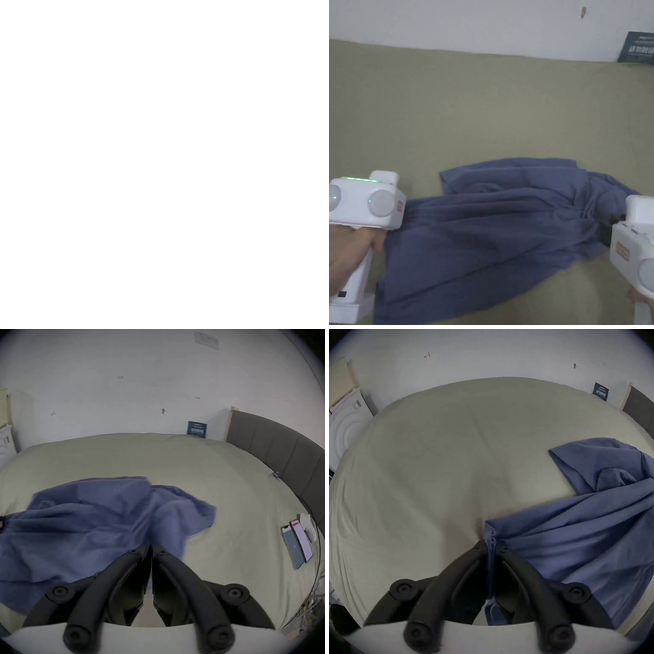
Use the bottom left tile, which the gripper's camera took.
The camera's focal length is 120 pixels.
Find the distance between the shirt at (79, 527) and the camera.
17.3 centimeters
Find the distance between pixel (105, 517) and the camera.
19.3 centimeters
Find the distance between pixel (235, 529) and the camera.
23.0 centimeters
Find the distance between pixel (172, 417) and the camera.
84.9 centimeters
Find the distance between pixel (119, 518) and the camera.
20.0 centimeters
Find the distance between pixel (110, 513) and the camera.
19.8 centimeters
